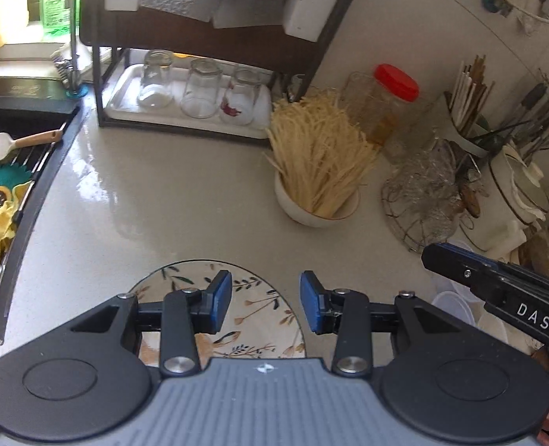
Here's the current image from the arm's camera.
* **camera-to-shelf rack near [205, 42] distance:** 39 centimeters
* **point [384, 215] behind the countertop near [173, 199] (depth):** 12 centimeters
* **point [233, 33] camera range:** 38 centimeters
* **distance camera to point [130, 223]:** 33 centimeters
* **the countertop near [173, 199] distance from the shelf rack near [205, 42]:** 26 centimeters
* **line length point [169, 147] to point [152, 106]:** 9 centimeters
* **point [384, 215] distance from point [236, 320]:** 32 centimeters
